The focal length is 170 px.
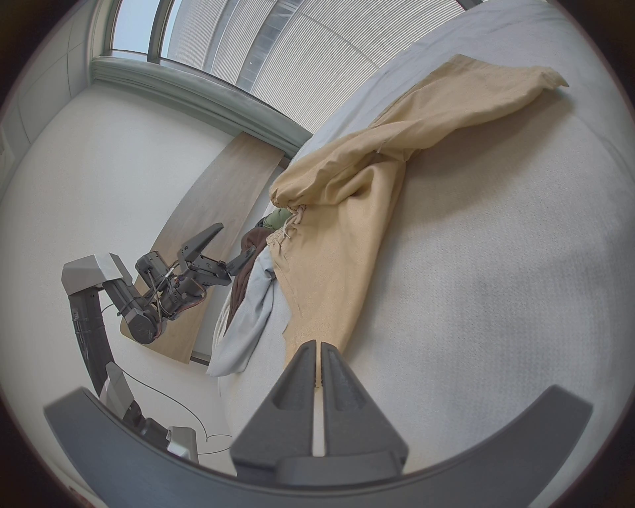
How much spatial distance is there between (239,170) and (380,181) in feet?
3.80

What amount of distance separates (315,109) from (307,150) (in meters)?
0.46

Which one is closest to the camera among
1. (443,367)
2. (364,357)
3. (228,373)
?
(443,367)

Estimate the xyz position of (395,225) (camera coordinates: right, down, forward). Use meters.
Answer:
(0.072, -0.027, 0.149)

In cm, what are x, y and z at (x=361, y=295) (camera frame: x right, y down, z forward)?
(3.2, 2.9, 12.0)

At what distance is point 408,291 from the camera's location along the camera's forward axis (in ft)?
0.37

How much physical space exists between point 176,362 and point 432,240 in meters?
1.05

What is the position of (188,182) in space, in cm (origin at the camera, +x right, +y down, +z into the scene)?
(-81.3, -45.3, 87.7)

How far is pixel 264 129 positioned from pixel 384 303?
1.38m

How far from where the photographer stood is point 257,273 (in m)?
0.37

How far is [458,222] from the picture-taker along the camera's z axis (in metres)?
0.10

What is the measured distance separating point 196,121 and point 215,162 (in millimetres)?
547

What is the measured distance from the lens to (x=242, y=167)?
3.362ft

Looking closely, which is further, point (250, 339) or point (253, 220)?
point (253, 220)

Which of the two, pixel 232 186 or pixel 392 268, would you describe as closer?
pixel 392 268

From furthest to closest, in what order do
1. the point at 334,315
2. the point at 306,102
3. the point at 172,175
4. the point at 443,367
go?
the point at 306,102, the point at 172,175, the point at 334,315, the point at 443,367

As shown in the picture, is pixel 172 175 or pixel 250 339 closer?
pixel 250 339

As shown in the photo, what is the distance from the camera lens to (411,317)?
0.10 metres

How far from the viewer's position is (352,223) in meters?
0.15

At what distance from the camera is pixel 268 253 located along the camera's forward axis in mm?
372

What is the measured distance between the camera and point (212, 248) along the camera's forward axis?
82.4cm

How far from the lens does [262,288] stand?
0.34 meters

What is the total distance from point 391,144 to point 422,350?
0.476 ft
